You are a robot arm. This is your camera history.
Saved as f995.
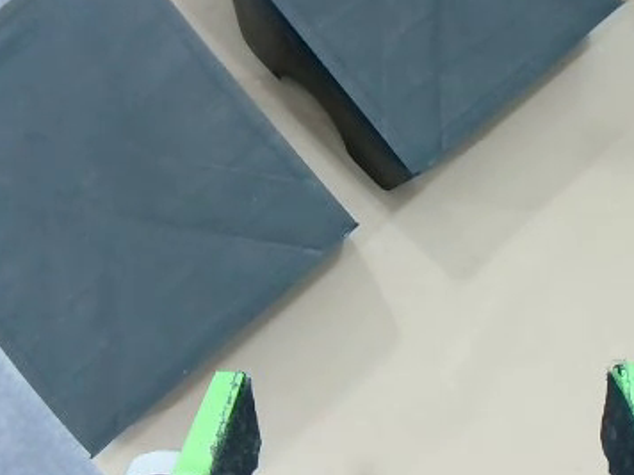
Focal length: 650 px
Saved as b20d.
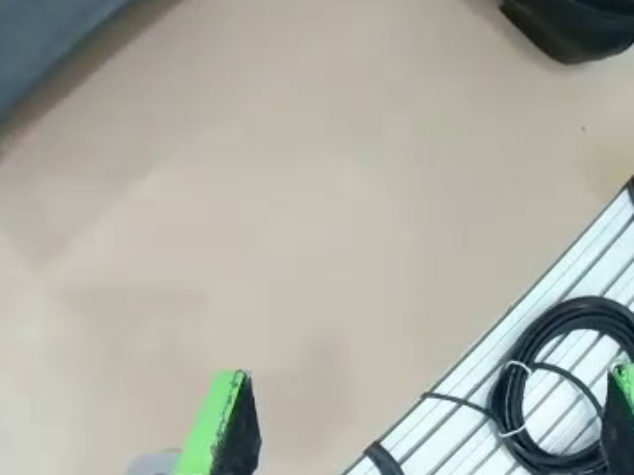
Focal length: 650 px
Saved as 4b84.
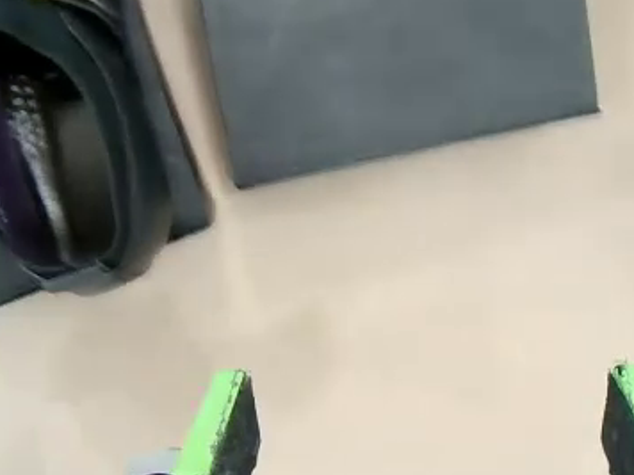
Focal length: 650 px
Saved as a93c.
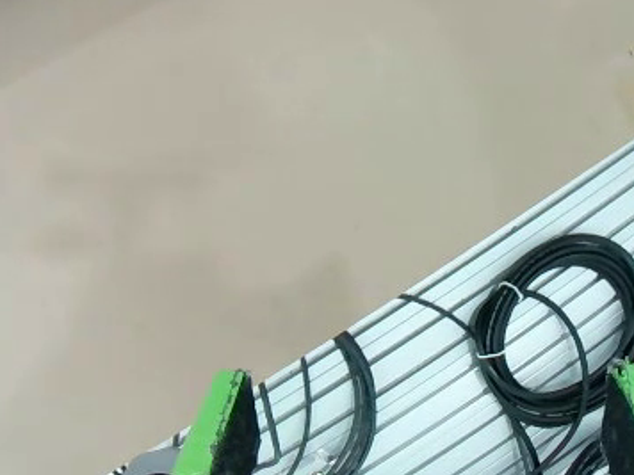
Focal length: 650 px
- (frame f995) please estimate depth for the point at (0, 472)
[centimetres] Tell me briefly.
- Somewhere near 128.4cm.
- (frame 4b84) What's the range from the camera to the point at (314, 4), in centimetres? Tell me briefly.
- 31.3cm.
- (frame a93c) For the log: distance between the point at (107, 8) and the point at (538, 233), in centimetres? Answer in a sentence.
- I'd say 40.1cm.
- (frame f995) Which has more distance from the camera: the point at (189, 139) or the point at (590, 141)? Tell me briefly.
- The point at (590, 141), I'd say.
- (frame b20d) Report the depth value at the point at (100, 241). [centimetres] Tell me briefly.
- About 37.4cm from the camera.
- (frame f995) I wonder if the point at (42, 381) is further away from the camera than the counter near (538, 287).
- no
